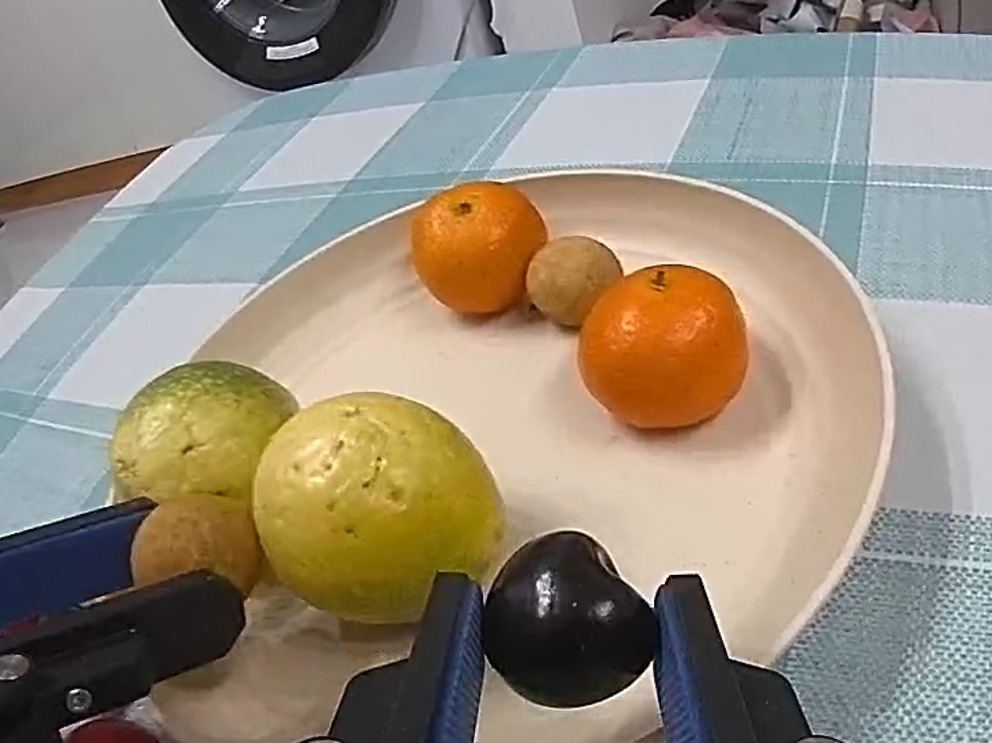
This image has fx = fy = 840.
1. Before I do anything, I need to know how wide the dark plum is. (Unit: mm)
22
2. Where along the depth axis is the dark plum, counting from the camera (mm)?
110
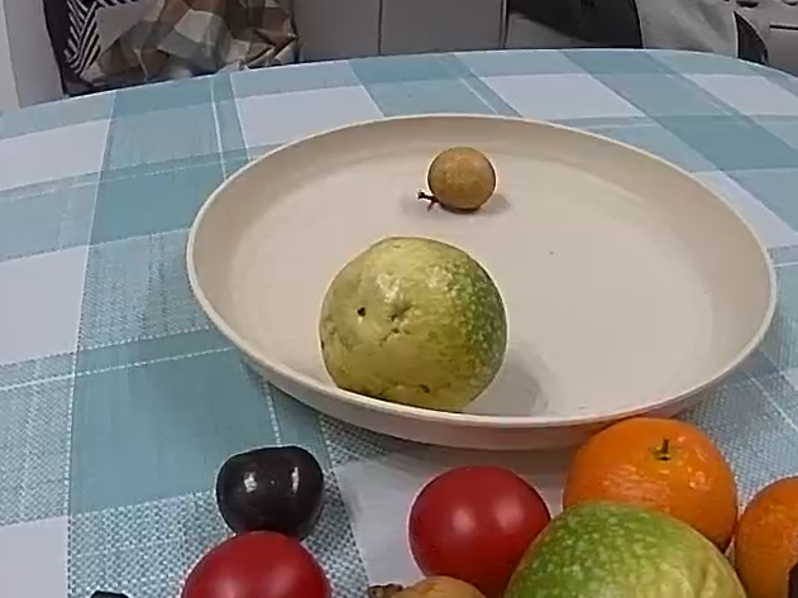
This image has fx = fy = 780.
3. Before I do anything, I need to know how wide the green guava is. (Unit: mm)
47
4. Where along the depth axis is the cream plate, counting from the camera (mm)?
274
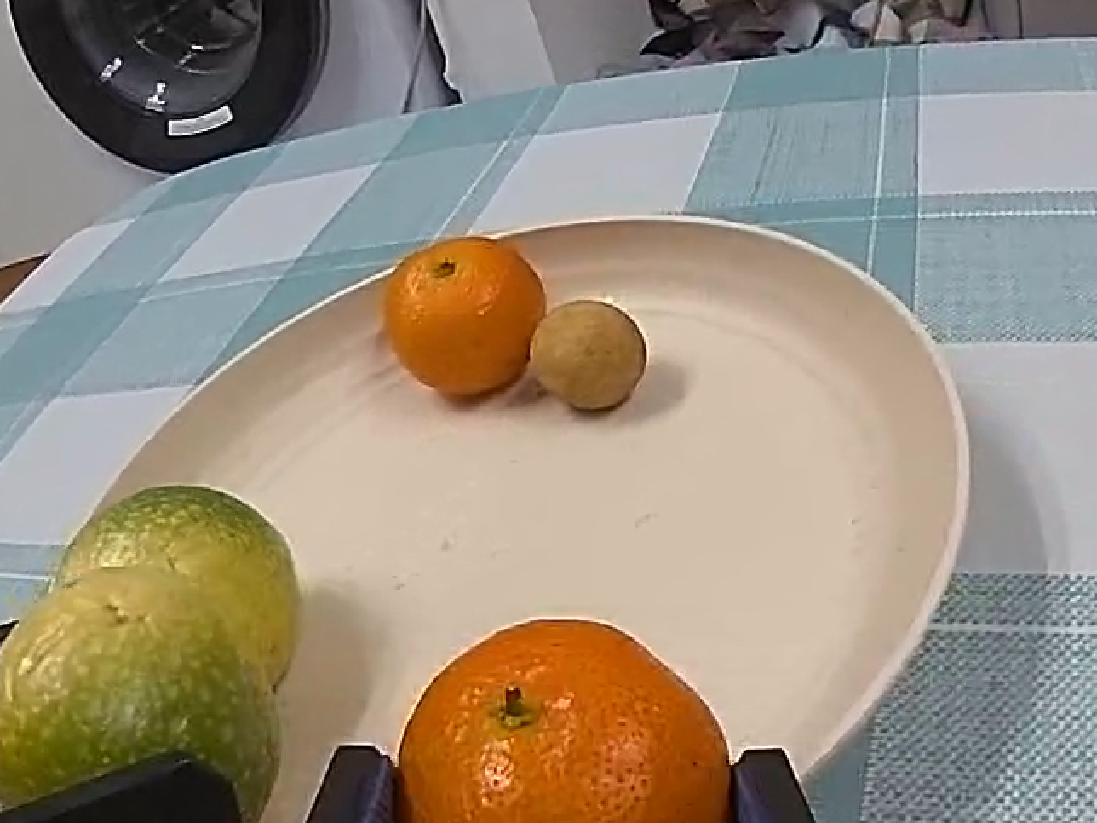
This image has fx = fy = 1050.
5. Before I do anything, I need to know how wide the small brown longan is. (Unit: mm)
27
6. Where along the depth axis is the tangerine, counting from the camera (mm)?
245
